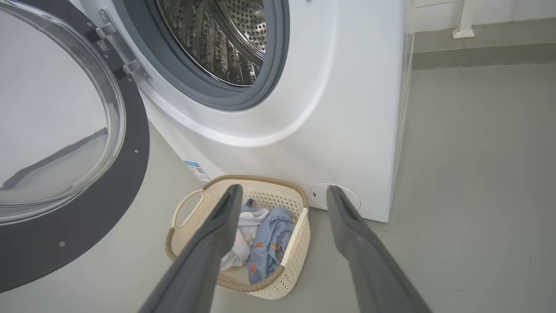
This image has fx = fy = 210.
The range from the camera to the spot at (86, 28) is 35cm.
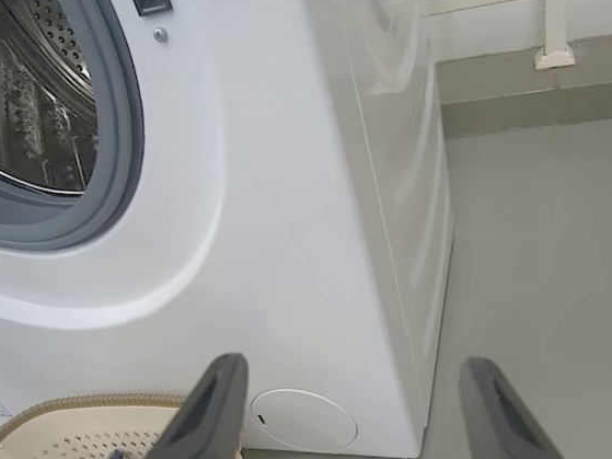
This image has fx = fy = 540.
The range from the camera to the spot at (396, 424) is 47cm.
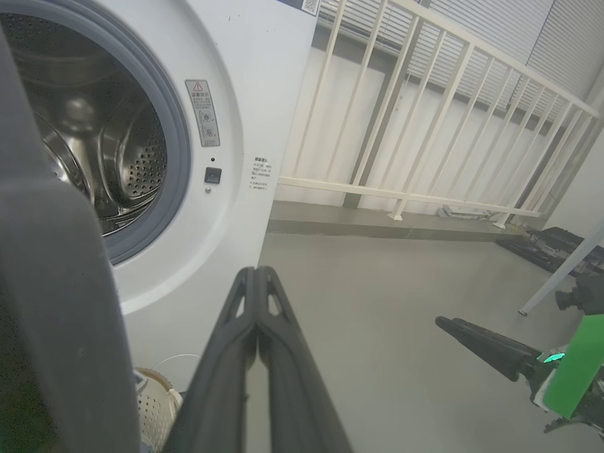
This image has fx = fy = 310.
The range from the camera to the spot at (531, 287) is 153cm.
